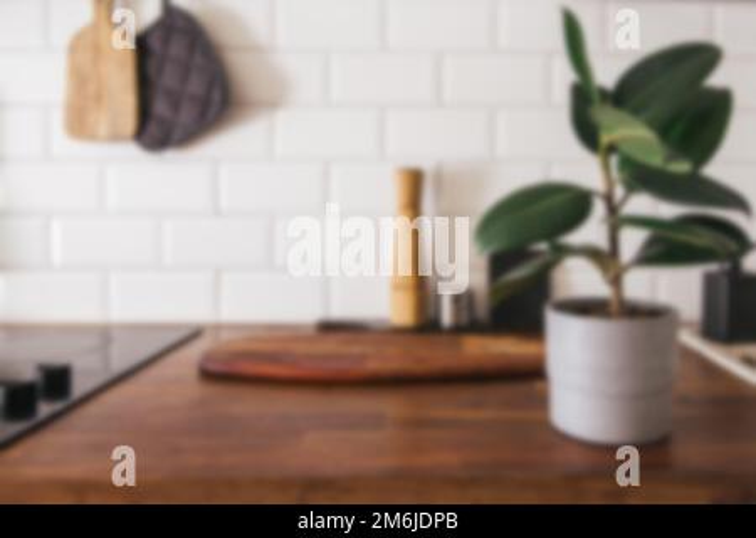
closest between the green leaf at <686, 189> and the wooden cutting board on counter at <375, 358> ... the green leaf
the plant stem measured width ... 1.2 centimeters
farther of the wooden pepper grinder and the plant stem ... the wooden pepper grinder
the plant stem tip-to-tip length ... 17.4 centimeters
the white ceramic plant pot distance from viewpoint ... 87.5 centimeters
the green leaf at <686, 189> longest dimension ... 11.6 centimeters
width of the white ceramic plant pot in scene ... 14.6 centimeters
